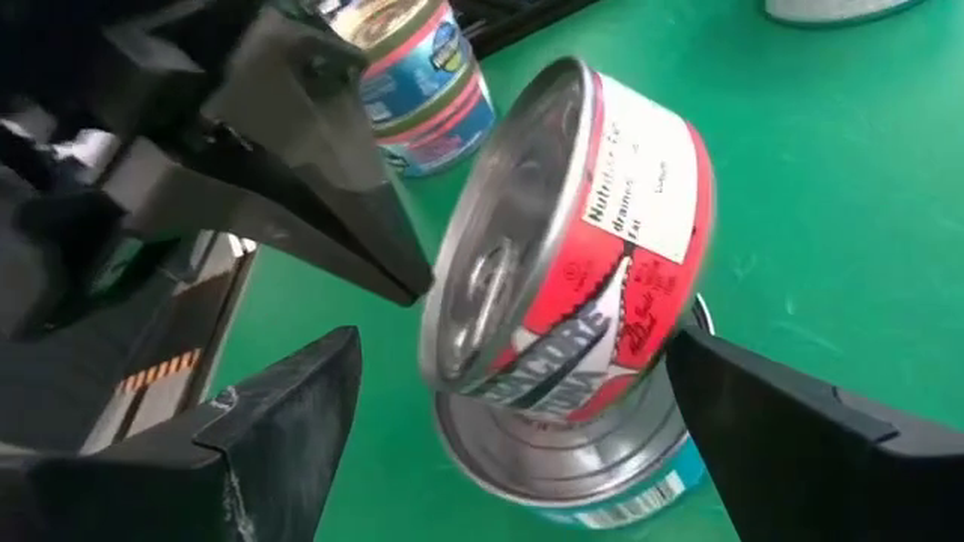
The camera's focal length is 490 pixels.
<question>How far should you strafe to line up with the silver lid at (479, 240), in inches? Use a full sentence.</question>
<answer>For the fingers to line up with the silver lid at (479, 240), the hand should shift 0.4 inches left.</answer>
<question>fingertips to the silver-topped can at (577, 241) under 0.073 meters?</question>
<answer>Yes.</answer>
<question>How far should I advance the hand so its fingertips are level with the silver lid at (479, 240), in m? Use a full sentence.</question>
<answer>In the gripper's forward direction, the gap from the tips to the silver lid at (479, 240) measures 0.030 meters.</answer>
